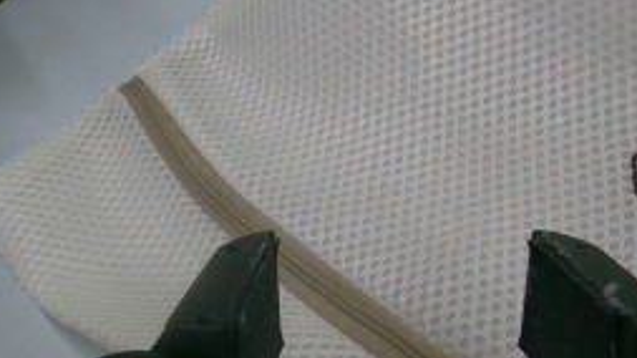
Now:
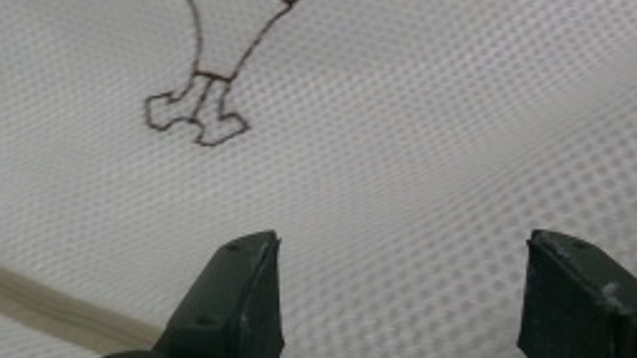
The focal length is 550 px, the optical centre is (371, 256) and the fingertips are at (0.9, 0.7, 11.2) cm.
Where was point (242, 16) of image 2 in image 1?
out of view
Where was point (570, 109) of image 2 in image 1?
out of view
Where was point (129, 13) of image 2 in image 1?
[635, 31]
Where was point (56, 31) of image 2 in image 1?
[518, 29]
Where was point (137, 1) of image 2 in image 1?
out of view
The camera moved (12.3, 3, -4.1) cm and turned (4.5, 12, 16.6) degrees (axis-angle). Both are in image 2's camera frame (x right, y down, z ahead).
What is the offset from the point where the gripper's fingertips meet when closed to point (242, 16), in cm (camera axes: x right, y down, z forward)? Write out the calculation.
Match in image 1: out of view, so can't triangulate
Depth ≈ 21.2 cm
Right of the camera = (x - centre x) · depth / focal length = (242 - 371) · 21.2 / 550 = -5.0 cm
Down from the camera = (y - centre y) · depth / focal length = (16 - 256) · 21.2 / 550 = -9.3 cm
Offset = (right, down, depth) - fingertips = (-5.0, -9.3, 21.2) - (0.9, 0.7, 11.2) = (-5.9, -10.0, 10.0) cm
Would the fingertips close on that exact spot? no
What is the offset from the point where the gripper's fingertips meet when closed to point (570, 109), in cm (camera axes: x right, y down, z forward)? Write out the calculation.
Match in image 1: out of view, so can't triangulate
Depth ≈ 18.0 cm
Right of the camera = (x - centre x) · depth / focal length = (570 - 371) · 18.0 / 550 = 6.5 cm
Down from the camera = (y - centre y) · depth / focal length = (109 - 256) · 18.0 / 550 = -4.8 cm
Offset = (right, down, depth) - fingertips = (6.5, -4.8, 18.0) - (0.9, 0.7, 11.2) = (5.6, -5.5, 6.8) cm
Would the fingertips close on that exact spot? no
